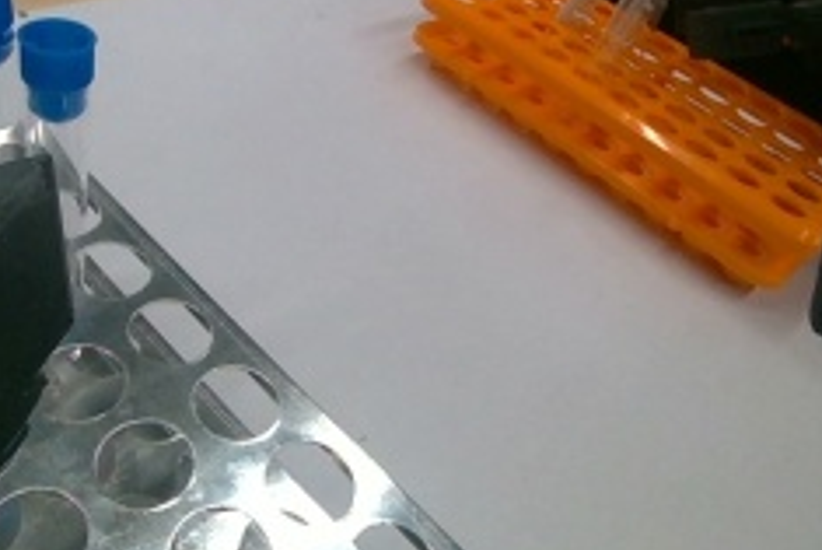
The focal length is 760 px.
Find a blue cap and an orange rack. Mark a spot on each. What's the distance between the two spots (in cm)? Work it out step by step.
Blue cap: pixel (57, 40), depth ≈ 16.7 cm
Orange rack: pixel (722, 162), depth ≈ 35.9 cm
Difference across the image ≈ 24.0 cm
Depth difference = 35.9 − 16.7 = 19.2 cm
Total distance = √(difference across the image² + depth difference²) = √(24.0² + 19.2²) = 30.7 cm
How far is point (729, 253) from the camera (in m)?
0.35
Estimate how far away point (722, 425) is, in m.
0.29
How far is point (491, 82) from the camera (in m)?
0.42
